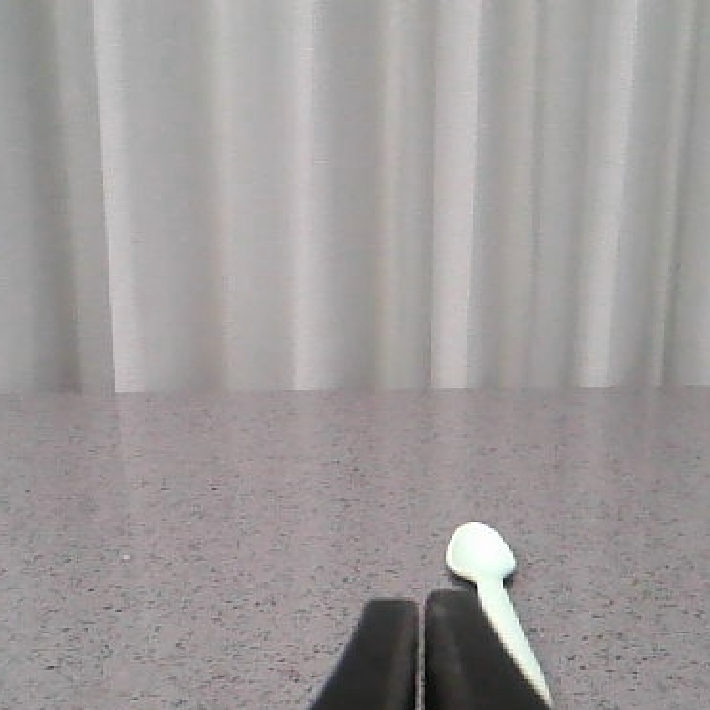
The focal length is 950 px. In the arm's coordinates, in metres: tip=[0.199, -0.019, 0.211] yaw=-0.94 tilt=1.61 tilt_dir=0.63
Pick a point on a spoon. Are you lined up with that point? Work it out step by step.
Spoon: at (477, 555)
Going straight down, the gripper lands: below the picture
Offset right in the picture: about 0.037 m
Offset up in the picture: about 0.293 m
Picture right, in the arm's axes = (cos(yaw), sin(yaw)) = (cos(-0.94), sin(-0.94)) = (0.590, -0.808)
Picture up, in the arm's axes = (-sin(yaw), cos(yaw)) = (0.808, 0.590)
Move = offset right * picture right + offset up * picture up = 0.037 * (0.590, -0.808) + 0.293 * (0.808, 0.590) = (0.259, 0.143) m
New position = tip + move = (0.199, -0.019) + (0.259, 0.143) = (0.458, 0.124) m
Distance to move = sqrt(0.259^2 + 0.143^2) = 0.296 m
Lined up (within 0.02 m)? 0.296 >= 0.02, so no
